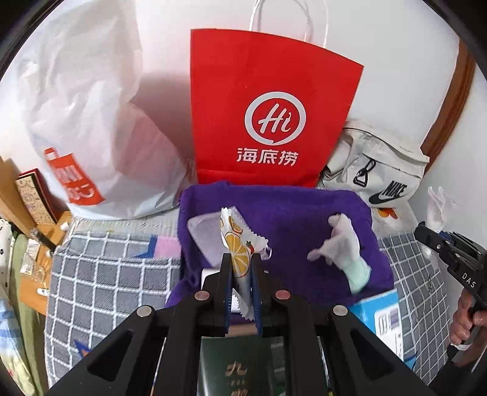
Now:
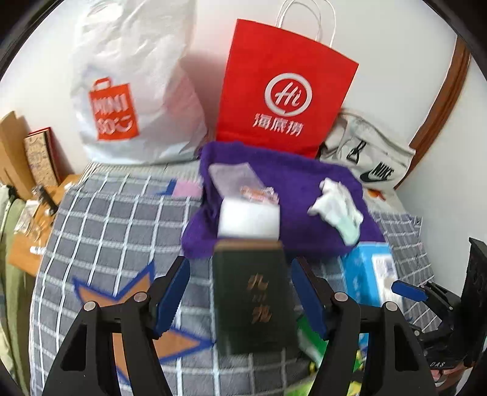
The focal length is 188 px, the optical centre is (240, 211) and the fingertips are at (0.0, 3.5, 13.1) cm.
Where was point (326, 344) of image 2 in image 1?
out of view
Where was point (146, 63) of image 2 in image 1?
[83, 123]
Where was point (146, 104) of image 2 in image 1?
[98, 171]
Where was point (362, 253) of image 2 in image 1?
[363, 312]
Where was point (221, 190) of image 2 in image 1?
[204, 249]
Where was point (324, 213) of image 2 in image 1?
[329, 256]
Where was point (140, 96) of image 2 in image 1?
[89, 162]
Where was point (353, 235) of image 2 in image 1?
[361, 279]
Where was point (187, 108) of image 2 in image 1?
[154, 154]
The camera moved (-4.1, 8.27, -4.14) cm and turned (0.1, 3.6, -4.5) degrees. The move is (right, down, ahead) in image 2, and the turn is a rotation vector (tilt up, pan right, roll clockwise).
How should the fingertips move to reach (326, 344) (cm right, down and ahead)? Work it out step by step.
Match in image 1: out of view, so can't triangulate
Depth by eye ~ 17.2 cm
Right of the camera ~ 10.7 cm
Down from the camera ~ 16.5 cm
From the fingertips = (right, down, depth) - fingertips = (10.7, 16.5, 17.2) - (0.0, 3.5, 13.1) = (10.7, 13.0, 4.1) cm
Would closing now pinch that exact spot? no
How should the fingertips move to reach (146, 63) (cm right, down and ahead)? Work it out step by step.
Match in image 1: (83, 123)
Lens distortion: too large to triangulate
Depth by eye ~ 15.2 cm
Right of the camera ~ -11.5 cm
Down from the camera ~ -18.0 cm
From the fingertips = (right, down, depth) - fingertips = (-11.5, -18.0, 15.2) - (0.0, 3.5, 13.1) = (-11.5, -21.5, 2.1) cm
Would closing now pinch that exact spot? no
